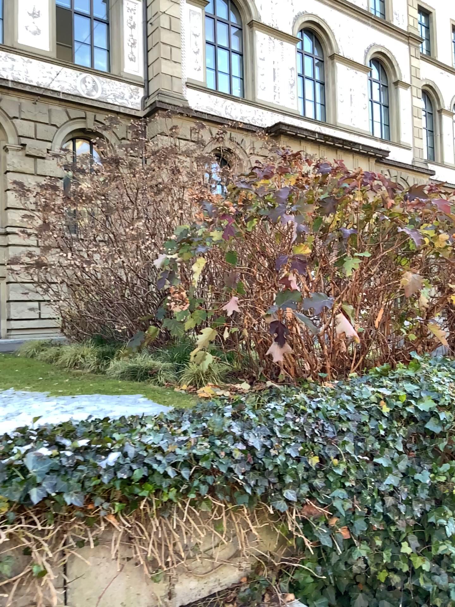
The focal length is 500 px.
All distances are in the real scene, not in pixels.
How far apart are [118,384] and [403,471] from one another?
296 centimetres

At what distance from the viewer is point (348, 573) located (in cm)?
203

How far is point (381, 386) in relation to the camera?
262 cm

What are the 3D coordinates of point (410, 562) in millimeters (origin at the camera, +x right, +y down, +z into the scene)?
(780, 1126, 2139)

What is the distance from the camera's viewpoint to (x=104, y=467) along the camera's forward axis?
162cm

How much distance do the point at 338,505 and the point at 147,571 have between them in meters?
0.77

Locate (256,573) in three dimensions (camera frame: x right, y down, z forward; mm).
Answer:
(113, 1066, 1937)

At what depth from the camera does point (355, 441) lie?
86.2 inches

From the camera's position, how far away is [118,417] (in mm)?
2225

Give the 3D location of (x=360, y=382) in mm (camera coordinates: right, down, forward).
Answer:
(723, 459, 2721)

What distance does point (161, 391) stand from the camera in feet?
13.5

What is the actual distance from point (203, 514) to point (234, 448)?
255mm

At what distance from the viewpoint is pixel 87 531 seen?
1.58 m

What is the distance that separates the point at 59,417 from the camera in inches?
89.4

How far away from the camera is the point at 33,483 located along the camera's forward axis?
1.51 m

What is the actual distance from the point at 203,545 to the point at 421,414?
1289mm

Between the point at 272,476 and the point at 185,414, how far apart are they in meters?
0.50
